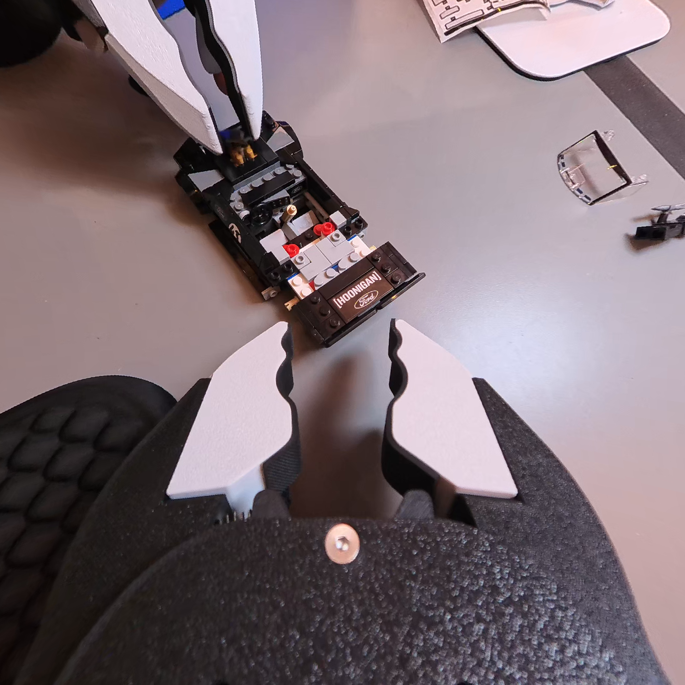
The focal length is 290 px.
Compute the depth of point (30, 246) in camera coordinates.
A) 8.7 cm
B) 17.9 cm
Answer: B
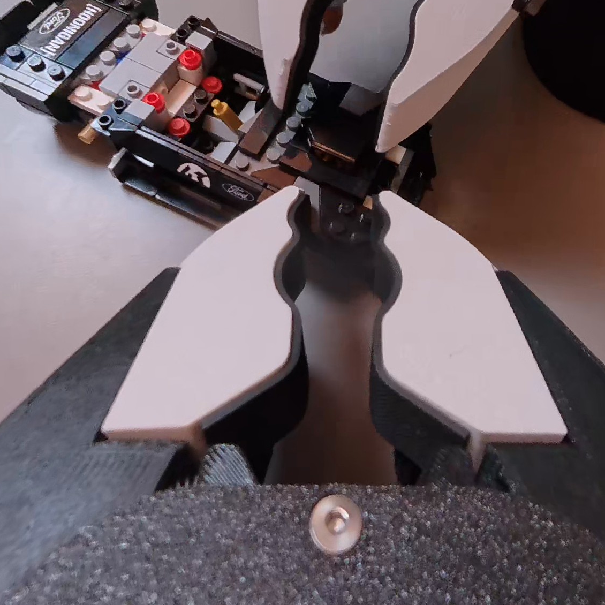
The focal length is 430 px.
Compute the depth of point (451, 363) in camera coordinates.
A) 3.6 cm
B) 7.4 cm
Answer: B
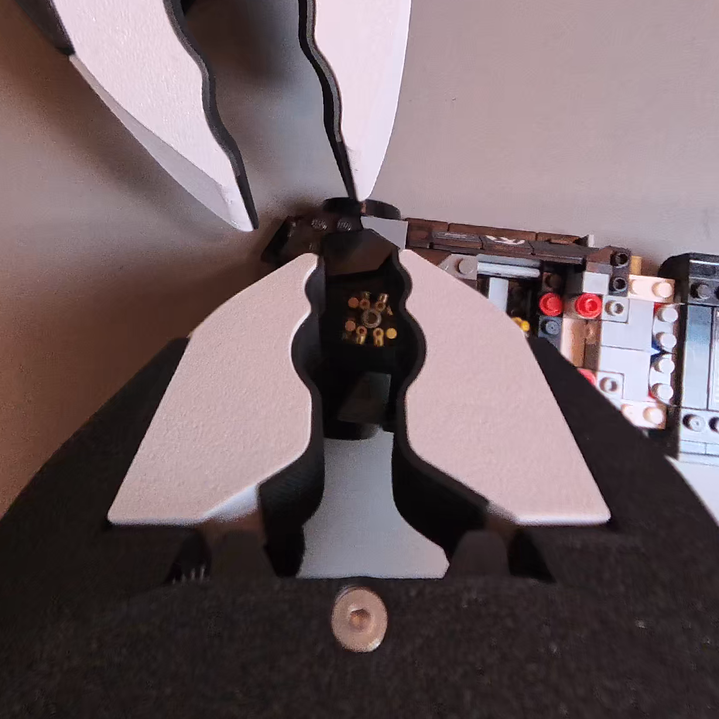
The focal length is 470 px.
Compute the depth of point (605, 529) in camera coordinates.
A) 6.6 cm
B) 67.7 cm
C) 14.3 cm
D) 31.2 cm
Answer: A
